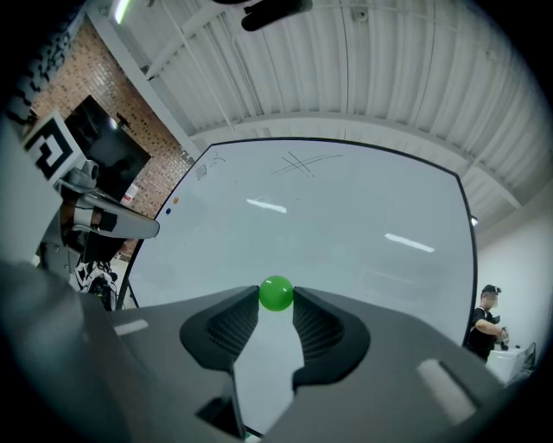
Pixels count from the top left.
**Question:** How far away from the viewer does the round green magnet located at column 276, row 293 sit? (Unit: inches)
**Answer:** 4.0 in.

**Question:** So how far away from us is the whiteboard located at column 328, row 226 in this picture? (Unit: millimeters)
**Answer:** 275 mm.

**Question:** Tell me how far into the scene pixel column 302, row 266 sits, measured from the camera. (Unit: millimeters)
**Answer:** 251 mm.

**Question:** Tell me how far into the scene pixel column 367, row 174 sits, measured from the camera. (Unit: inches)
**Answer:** 12.2 in.

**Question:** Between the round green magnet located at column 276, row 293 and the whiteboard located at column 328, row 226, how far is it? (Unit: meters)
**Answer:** 0.213 m.

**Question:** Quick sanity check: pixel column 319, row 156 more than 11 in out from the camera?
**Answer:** Yep.

